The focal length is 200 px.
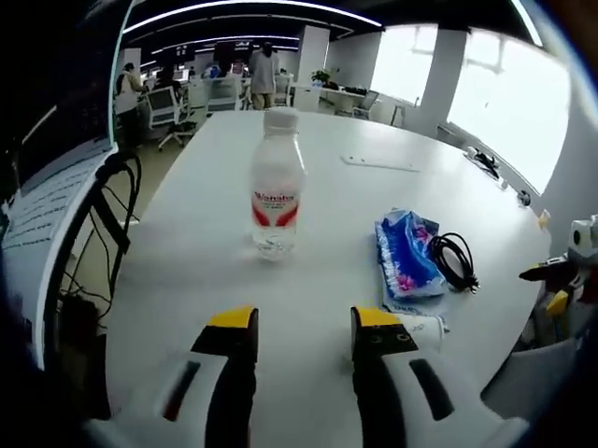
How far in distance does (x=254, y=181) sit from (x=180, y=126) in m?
3.133

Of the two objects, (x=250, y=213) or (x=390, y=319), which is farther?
(x=250, y=213)

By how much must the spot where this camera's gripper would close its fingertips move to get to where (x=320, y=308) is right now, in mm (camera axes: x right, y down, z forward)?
(21, 47, 83)

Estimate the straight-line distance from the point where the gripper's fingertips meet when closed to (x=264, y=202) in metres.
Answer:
0.094

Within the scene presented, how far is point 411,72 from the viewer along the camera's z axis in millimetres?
2429

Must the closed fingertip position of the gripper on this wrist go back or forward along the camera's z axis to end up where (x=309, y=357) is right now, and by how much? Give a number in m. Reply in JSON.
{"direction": "forward", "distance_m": 0.040}

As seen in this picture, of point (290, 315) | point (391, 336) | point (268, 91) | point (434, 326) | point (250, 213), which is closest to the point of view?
point (391, 336)

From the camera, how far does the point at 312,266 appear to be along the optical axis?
0.249 metres

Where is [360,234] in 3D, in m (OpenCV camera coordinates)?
(0.087, 0.019, 0.302)

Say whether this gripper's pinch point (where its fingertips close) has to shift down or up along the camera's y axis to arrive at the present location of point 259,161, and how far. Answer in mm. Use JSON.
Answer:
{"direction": "up", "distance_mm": 102}

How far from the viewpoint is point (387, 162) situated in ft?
1.791

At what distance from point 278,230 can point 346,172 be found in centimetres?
30.4

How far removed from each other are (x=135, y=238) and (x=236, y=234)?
179mm

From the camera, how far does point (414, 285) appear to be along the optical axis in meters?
0.210

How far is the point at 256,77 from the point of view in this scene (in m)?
2.068

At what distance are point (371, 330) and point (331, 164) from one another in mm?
437

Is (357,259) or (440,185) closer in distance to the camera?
(357,259)

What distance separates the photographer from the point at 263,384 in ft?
0.451

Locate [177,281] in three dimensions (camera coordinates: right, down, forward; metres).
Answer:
(-0.158, 0.073, 0.200)

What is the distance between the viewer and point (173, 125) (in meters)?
2.100

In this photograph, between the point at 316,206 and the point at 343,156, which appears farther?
the point at 343,156

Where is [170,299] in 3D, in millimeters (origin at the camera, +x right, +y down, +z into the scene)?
(-160, 91, 181)

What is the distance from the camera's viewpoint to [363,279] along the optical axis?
242 mm

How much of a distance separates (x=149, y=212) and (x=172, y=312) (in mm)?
205

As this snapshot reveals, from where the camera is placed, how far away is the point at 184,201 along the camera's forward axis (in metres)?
0.307

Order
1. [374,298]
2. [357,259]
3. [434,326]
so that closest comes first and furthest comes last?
[434,326] → [374,298] → [357,259]

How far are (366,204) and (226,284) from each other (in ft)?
0.922
